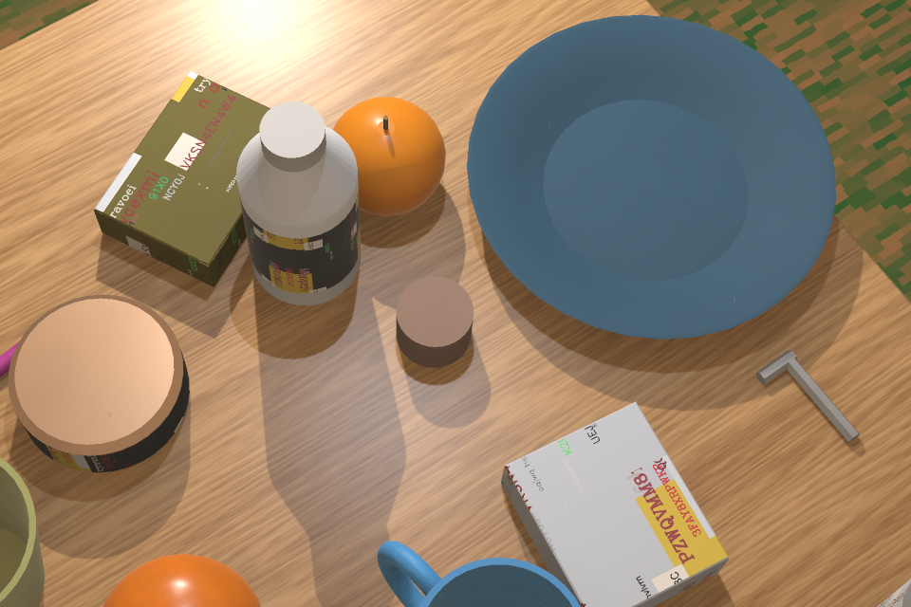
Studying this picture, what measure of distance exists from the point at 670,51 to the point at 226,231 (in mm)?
269

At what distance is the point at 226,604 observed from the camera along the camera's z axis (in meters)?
0.682

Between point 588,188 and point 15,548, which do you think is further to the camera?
point 588,188

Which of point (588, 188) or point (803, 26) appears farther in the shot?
point (803, 26)

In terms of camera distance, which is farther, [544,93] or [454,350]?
[544,93]

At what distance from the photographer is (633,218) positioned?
83.9 cm

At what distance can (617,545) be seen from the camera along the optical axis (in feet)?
2.418

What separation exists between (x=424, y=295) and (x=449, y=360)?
0.037 meters

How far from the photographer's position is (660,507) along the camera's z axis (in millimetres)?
746

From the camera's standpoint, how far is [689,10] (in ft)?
5.529

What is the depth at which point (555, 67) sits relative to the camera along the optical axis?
86.1 centimetres

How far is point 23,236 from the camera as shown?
0.825 metres

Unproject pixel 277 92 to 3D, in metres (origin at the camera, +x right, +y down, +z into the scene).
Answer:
(-0.100, -0.118, 0.868)

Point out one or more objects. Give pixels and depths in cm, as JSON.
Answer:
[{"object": "box", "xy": [186, 181], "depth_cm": 81.1}, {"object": "bottle", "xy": [300, 206], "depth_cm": 72.6}]

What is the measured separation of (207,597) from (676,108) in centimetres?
38.2

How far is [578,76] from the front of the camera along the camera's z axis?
0.865 meters

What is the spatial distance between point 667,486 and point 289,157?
0.788 feet

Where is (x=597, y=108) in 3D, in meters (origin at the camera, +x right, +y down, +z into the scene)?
(0.079, -0.109, 0.867)
